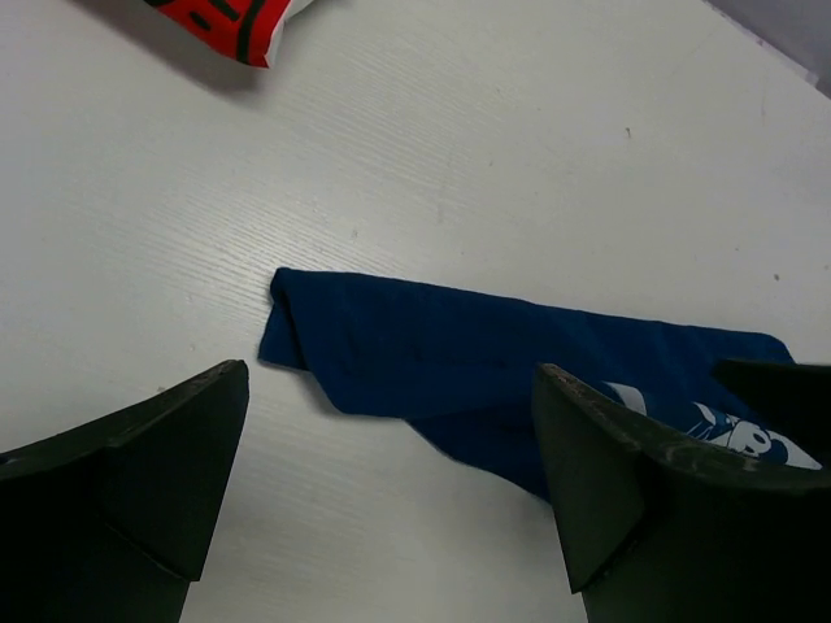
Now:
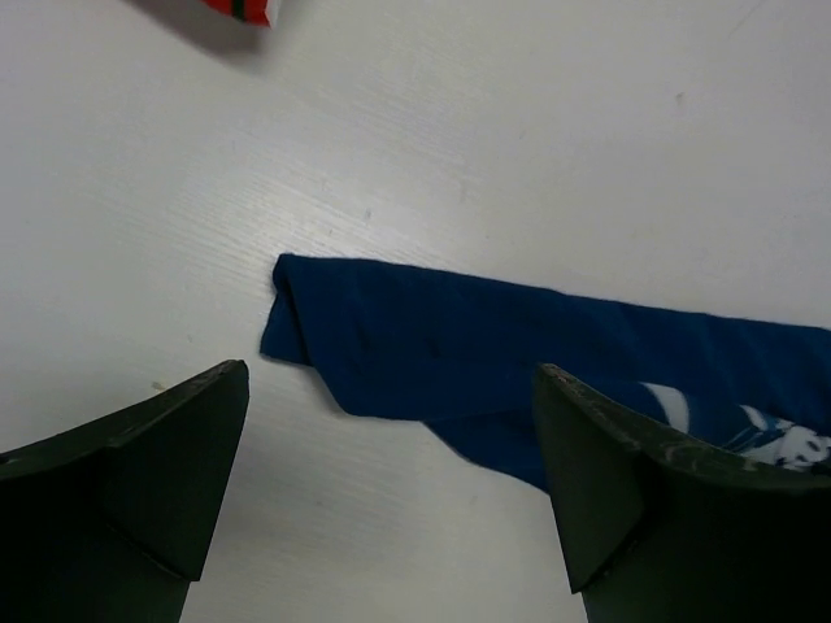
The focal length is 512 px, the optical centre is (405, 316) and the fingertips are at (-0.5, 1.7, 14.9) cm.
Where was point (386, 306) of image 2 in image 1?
[373, 315]
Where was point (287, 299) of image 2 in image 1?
[284, 309]
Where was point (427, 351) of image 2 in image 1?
[412, 355]
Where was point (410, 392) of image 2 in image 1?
[397, 392]
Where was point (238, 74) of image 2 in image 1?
[237, 109]
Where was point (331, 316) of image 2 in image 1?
[324, 324]
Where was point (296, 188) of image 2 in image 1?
[290, 210]
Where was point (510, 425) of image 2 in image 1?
[487, 421]
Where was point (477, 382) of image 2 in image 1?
[456, 382]
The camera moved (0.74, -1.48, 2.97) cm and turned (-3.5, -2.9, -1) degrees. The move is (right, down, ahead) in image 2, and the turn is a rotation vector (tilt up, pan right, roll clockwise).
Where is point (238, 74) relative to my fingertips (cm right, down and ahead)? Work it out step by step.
Same point in image 1: (237, 109)
Lens distortion: small
Corrected for the turn = (237, 109) rotated by (3.5, 2.9, 1) degrees = (265, 72)
Shift in x = 265 - 238 = 27 px
Pixels from centre = 265 - 405 = -140 px
Depth = (focal length * move right - pixels from centre * move ahead) / shift = (512 * 0.74 - (-140) * 2.97) / 27 = (378.88 - (-415.8)) / 27 = 794.68 / 27 = 29.4 cm
Right of the camera: about -9.7 cm
Down from the camera: about -14.1 cm
Offset = (right, down, depth) - fingertips = (-9.7, -14.1, 29.4) - (-0.5, 1.7, 14.9) = (-9.2, -15.8, 14.5) cm
Between the fingers? no
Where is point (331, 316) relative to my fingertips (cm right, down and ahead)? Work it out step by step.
Same point in image 1: (324, 324)
Lens distortion: small
Corrected for the turn = (324, 324) rotated by (3.5, 2.9, 1) degrees = (350, 292)
Shift in y = 292 - 316 = -24 px
Pixels from centre = 292 - 316 = -24 px
Depth = (focal length * move down - pixels from centre * move ahead) / shift = (512 * (-1.48) - (-24) * 2.97) / (-24) = (-757.76 - (-71.28)) / (-24) = -686.48 / (-24) = 28.6 cm
Right of the camera = (x - centre x) * depth / focal length = (331 - 405) * 28.6 / 512 = -4.1 cm
Down from the camera = (y - centre y) * depth / focal length = (316 - 316) * 28.6 / 512 = 0.0 cm
Offset = (right, down, depth) - fingertips = (-4.1, 0.0, 28.6) - (-0.5, 1.7, 14.9) = (-3.6, -1.7, 13.7) cm
Between the fingers? no
